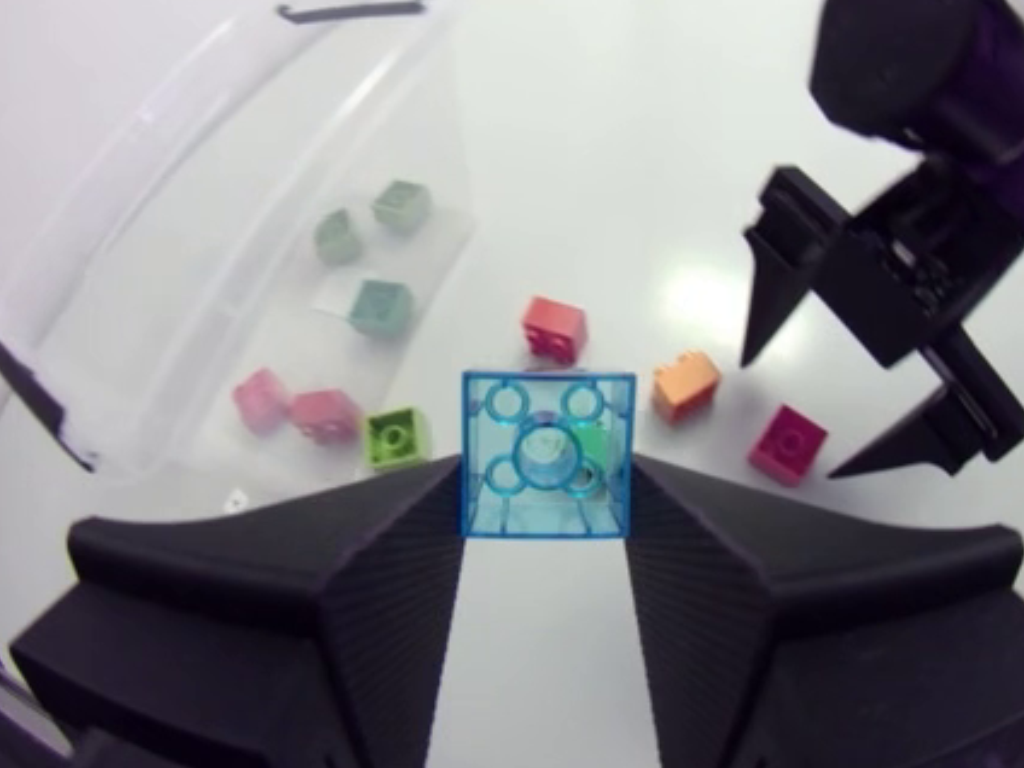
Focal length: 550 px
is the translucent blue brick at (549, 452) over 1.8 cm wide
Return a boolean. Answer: true
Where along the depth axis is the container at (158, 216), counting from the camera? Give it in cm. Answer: That's 27.9 cm.
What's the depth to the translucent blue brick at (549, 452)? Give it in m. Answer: 0.099 m, roughly.
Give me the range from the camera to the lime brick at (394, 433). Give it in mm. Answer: Somewhere near 297 mm.
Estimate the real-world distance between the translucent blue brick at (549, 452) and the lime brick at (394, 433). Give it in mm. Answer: Straight line: 220 mm.
